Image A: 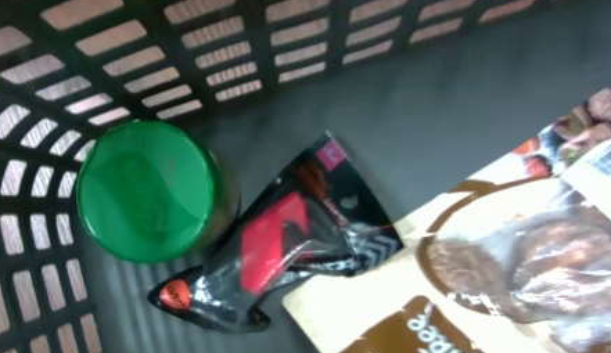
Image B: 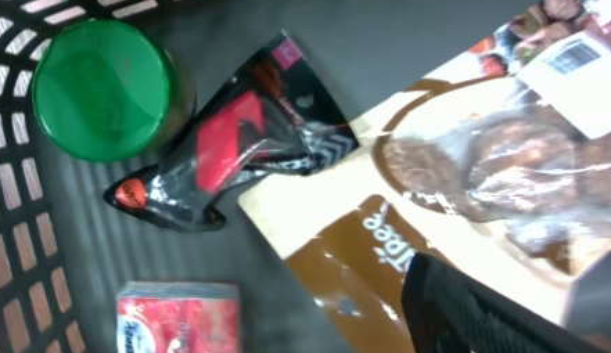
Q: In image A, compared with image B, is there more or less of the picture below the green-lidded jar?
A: Less
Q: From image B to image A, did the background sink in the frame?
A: Yes
